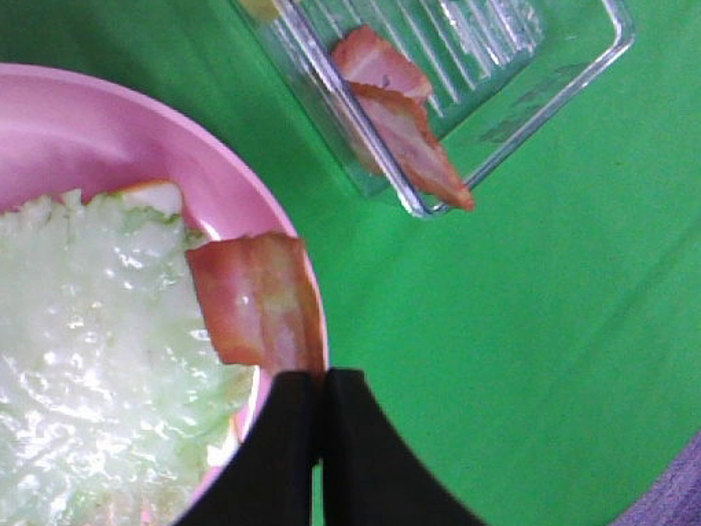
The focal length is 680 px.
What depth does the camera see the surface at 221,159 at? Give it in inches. about 9.1 in
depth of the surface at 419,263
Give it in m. about 0.311 m
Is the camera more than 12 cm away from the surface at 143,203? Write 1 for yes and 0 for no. 1
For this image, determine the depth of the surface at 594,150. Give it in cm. about 35.6 cm
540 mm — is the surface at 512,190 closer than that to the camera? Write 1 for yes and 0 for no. 1
